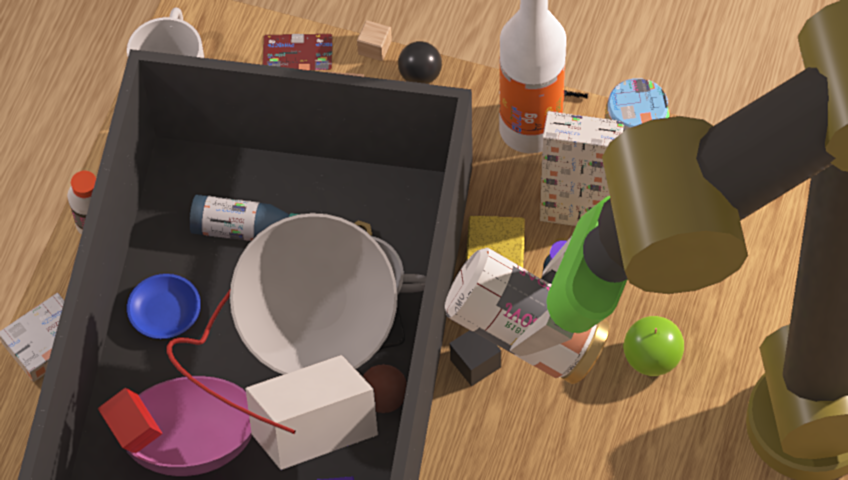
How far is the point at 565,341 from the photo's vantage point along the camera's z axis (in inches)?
91.15

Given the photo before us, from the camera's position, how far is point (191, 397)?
278.2cm

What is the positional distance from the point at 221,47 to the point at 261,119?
0.592 ft

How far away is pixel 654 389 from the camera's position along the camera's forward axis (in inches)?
109.64

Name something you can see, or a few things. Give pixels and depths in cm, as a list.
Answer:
- card [298,51]: 302.8 cm
- cube [475,357]: 276.3 cm

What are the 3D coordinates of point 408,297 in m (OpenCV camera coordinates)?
(-0.018, 0.067, 2.849)

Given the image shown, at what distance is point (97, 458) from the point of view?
9.036ft

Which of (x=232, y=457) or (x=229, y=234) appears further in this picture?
(x=229, y=234)

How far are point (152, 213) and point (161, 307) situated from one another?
0.13 metres

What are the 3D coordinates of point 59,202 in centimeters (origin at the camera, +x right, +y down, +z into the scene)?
(-56.2, -5.8, 376.8)

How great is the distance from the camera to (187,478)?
2739mm

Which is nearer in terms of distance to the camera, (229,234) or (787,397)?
(787,397)

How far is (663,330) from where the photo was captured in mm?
2752

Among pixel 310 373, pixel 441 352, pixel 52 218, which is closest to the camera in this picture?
pixel 310 373

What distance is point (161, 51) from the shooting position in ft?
9.83

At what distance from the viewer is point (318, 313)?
107.42 inches

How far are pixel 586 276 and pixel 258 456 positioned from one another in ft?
2.06

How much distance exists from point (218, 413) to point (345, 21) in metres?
1.28
